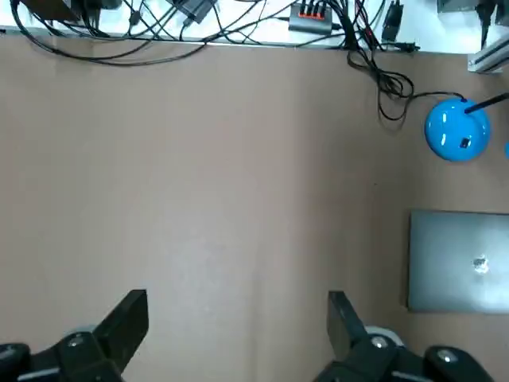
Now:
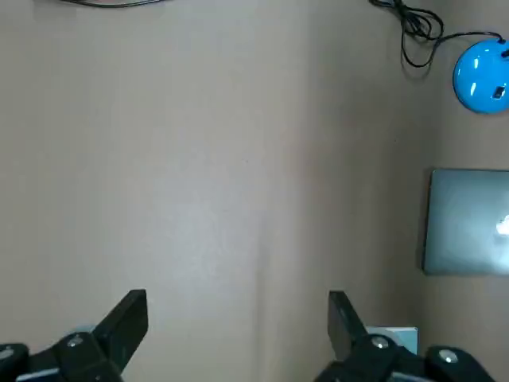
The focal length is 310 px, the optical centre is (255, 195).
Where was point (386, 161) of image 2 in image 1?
[368, 202]
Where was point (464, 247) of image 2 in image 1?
[444, 285]
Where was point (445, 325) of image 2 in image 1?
hidden
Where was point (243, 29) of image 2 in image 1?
[239, 85]
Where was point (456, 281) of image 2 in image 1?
[439, 318]
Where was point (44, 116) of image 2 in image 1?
[56, 158]
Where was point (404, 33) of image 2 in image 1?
[380, 91]
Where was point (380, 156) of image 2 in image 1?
[362, 198]
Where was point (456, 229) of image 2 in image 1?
[436, 267]
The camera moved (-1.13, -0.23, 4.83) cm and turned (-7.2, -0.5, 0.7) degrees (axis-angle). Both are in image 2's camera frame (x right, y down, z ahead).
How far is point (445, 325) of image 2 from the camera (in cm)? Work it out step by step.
Match in image 1: hidden, so can't triangulate
Depth by eye ≈ 65.3 cm
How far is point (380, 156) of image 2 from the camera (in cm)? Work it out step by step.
Match in image 1: (362, 198)
Lens distortion: small
With the camera's turn undone = (362, 198) rotated by (7.2, 0.5, -0.7) degrees = (366, 157)
Disparity in x = 366 - 380 = -14 px
Pixels from centre = 366 - 255 = 111 px
Depth = (focal length · move right - pixels from centre · move ahead) / disparity = (310 · (-1.13) - 111 · 4.83) / (-14) = (-350.3 - 536.13) / (-14) = -886.43 / (-14) = 63.3 cm
